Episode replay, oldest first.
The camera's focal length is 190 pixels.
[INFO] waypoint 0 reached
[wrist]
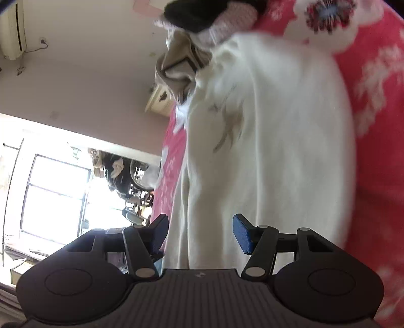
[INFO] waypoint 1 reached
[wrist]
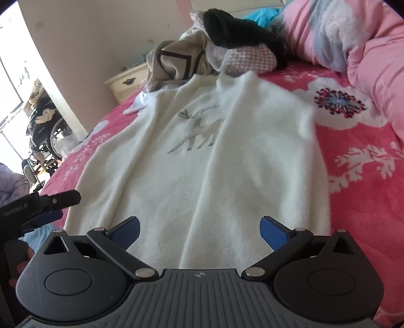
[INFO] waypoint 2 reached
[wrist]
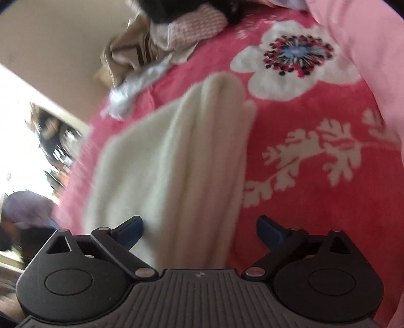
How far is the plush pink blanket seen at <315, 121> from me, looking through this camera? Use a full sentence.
The photo places the plush pink blanket seen at <315, 121> at a depth of 0.5 ft.
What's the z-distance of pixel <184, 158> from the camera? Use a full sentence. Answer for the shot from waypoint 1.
The scene depth at pixel <184, 158> is 1.0 ft.
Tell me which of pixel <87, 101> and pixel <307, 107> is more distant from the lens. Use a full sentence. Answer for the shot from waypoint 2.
Depth comparison of pixel <87, 101> and pixel <307, 107>: the farther is pixel <87, 101>.
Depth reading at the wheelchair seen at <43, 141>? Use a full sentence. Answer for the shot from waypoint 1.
From where the picture was taken, the wheelchair seen at <43, 141> is about 4.5 ft away.
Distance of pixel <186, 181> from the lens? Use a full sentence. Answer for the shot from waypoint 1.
From the lens, pixel <186, 181> is about 0.9 ft away.
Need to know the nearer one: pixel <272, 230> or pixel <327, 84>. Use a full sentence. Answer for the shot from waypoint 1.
Comparing pixel <272, 230> with pixel <327, 84>, the nearer to the camera is pixel <272, 230>.
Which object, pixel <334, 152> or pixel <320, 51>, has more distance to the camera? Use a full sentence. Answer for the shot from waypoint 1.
Comparing pixel <320, 51> and pixel <334, 152>, the more distant object is pixel <320, 51>.
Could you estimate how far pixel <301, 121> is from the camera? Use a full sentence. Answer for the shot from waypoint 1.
Pixel <301, 121> sits 0.8 ft from the camera.
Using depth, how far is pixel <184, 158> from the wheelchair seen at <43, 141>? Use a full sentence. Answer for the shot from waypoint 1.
A string stretched from pixel <184, 158> to the wheelchair seen at <43, 141> would measure 6.3 ft.
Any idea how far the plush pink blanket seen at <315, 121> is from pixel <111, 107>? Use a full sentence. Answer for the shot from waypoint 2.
The Euclidean distance from the plush pink blanket seen at <315, 121> to pixel <111, 107> measures 2.0 ft.
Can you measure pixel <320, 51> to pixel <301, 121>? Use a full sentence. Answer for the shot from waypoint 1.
The vector from pixel <320, 51> to pixel <301, 121> has a length of 0.9 ft.
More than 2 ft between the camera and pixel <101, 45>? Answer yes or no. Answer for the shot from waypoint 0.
Yes
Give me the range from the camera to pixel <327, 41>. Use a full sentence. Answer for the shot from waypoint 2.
The scene depth at pixel <327, 41> is 0.6 ft.
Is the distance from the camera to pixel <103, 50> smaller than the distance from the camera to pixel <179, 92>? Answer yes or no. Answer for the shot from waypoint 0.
No
